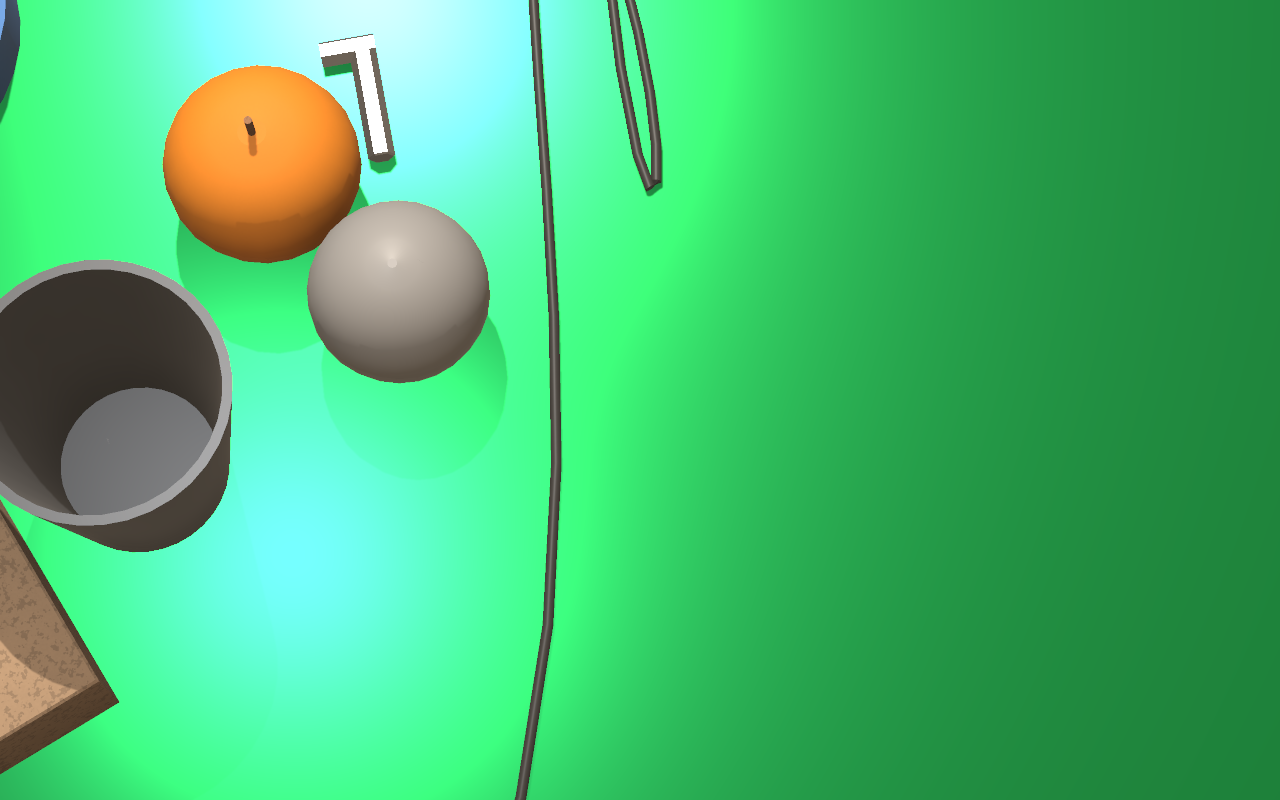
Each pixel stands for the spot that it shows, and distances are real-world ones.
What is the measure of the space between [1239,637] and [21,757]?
378 millimetres

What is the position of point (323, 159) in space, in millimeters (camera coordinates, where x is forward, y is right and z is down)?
(886, -97, -74)

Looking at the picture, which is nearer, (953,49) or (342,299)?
(342,299)

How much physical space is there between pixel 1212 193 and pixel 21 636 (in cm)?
40.3

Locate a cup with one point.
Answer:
(113,404)

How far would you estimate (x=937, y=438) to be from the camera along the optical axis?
91.6 cm

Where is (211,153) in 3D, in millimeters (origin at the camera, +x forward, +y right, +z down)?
(881, -131, -75)

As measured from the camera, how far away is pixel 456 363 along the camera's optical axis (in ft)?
3.021

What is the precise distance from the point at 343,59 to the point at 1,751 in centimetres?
24.9

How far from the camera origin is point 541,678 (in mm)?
890

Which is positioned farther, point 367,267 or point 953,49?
point 953,49

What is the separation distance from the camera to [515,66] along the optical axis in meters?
0.948

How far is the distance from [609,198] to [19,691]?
0.245m

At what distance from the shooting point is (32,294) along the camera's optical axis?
837 mm

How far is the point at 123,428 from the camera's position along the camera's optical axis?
2.984 feet

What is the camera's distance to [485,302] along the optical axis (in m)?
0.891

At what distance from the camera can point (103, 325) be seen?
34.25 inches
